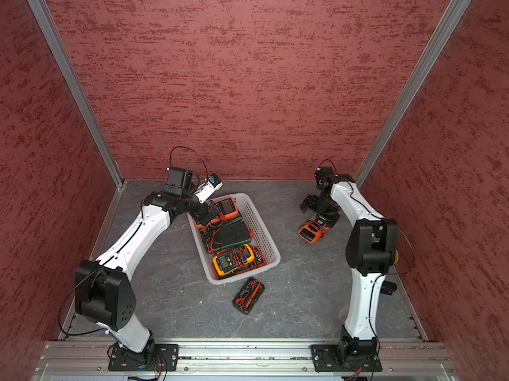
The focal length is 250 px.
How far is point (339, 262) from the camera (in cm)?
96.7
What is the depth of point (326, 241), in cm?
102.8
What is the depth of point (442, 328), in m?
0.787
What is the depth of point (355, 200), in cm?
64.5
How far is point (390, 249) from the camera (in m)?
0.587
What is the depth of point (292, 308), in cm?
85.4
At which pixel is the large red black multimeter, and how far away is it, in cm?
(250, 257), 87.7 cm
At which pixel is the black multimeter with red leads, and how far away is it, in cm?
(251, 289), 85.8 cm
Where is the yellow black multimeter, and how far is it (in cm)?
(227, 261), 87.9 cm
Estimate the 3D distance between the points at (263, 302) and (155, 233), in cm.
50.3
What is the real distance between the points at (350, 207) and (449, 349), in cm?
56.6
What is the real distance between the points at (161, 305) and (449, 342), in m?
0.910
